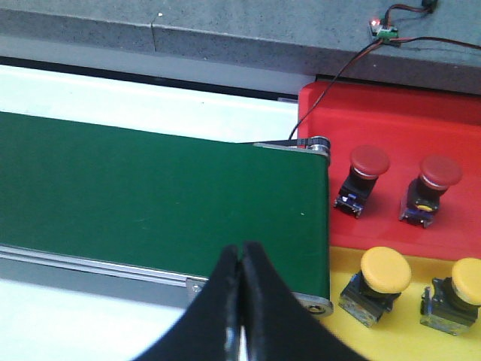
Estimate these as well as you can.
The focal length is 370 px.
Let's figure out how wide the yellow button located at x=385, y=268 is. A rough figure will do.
approximately 4 cm

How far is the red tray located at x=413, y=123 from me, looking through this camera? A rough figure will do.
approximately 51 cm

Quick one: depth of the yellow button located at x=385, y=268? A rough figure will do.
approximately 29 cm

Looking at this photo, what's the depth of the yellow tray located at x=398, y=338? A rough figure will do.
approximately 33 cm

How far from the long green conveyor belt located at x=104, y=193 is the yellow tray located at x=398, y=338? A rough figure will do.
approximately 29 cm

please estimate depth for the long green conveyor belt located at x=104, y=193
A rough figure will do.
approximately 33 cm

